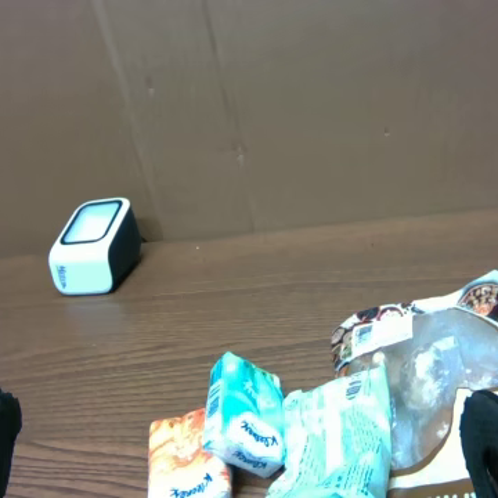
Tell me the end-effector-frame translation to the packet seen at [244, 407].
Left: 0.3cm, down: 14.7cm, forward: 15.2cm.
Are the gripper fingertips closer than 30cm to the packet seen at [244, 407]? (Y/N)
Y.
